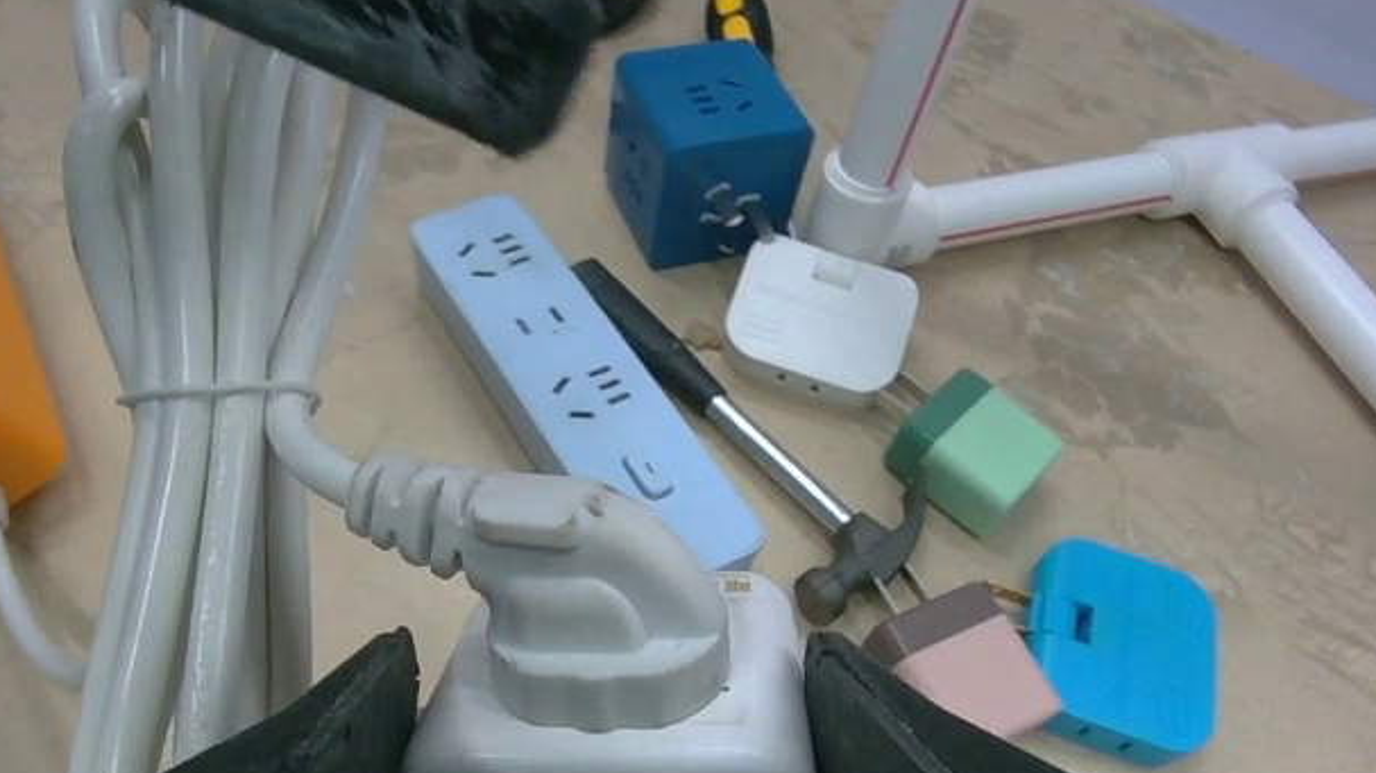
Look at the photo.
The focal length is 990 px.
From the camera's view, the space between the white plug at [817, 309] and the power strip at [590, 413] lies on which side of the power strip, left or right?
[1] left [2] right
[2] right
In a mirror-image copy of the picture, is the power strip farther left than the white plug?
[1] no [2] yes
[1] no
Sorting the white plug and the blue cube at [710, 128] by pixel row counted from the top, smallest first, which ends up first in the list: the blue cube at [710, 128] or the white plug?
[1] the white plug [2] the blue cube
[2] the blue cube
Which is safer from a crop that removes the top part of the photo, the blue cube at [710, 128] or the white plug?
[1] the blue cube [2] the white plug
[2] the white plug
